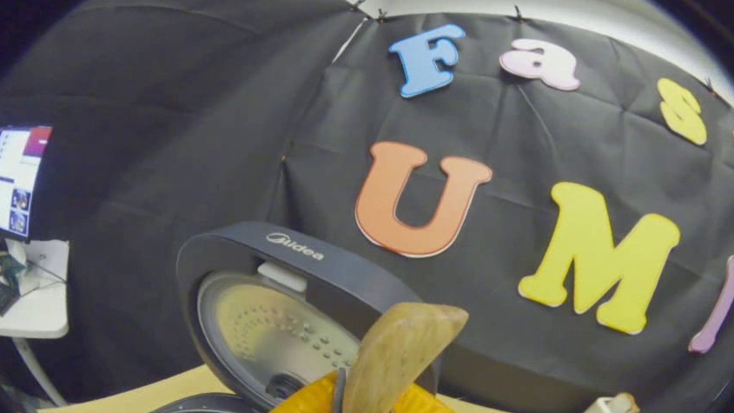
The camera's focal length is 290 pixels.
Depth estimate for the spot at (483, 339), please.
52.8 cm

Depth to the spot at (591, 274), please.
45.7 cm

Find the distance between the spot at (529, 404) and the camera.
44.0 cm

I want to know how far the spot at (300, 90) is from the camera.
72.6 cm

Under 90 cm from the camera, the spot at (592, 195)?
yes

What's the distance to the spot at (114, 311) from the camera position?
59.0 cm

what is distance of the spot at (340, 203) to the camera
65.7 cm

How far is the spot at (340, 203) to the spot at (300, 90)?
38.4 cm

